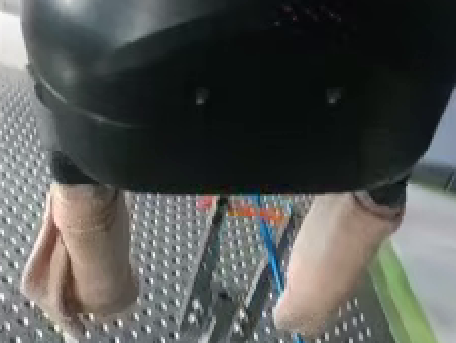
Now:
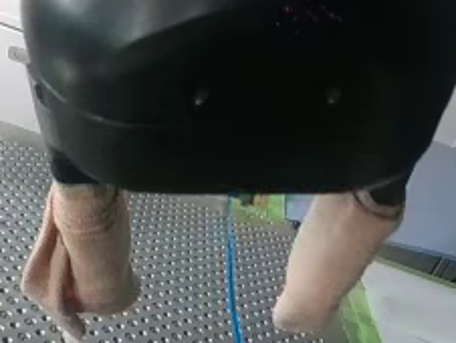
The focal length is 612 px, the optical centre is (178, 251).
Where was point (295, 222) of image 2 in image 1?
hidden
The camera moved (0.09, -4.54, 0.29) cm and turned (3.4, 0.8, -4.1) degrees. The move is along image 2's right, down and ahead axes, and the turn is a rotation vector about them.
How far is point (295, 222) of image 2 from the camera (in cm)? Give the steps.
In image 1: hidden, so can't triangulate
Estimated depth: about 88.2 cm
